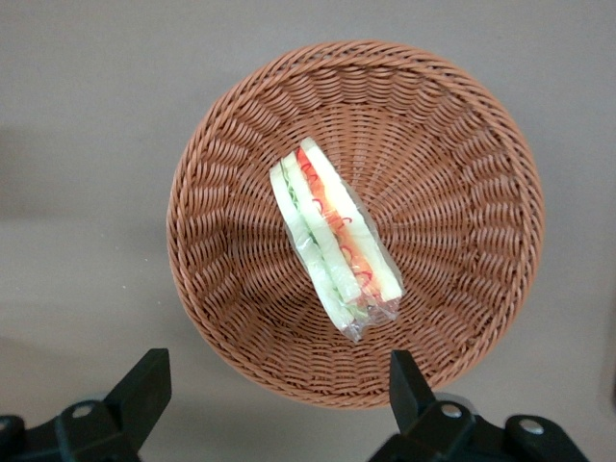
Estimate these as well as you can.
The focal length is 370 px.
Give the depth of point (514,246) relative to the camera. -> 11.7 inches.
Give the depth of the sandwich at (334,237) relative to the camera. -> 9.6 inches.
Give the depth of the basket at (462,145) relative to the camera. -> 11.9 inches.
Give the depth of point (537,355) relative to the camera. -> 14.5 inches.
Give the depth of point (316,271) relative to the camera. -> 9.5 inches.
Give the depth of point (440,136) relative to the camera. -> 12.3 inches.
